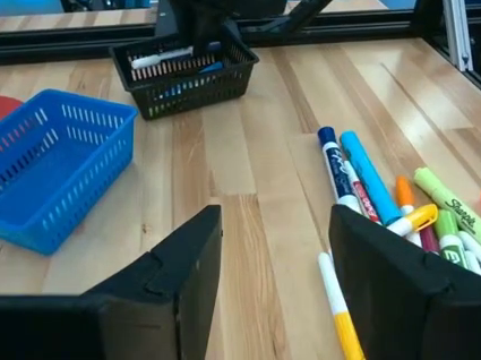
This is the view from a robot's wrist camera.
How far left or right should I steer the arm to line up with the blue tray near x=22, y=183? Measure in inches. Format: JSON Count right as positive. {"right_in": -8.8}
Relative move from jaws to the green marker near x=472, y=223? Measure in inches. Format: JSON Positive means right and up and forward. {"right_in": 6.9, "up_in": -3.7, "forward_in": 6.5}
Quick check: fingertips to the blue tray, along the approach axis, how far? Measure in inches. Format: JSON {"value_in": 8.8}
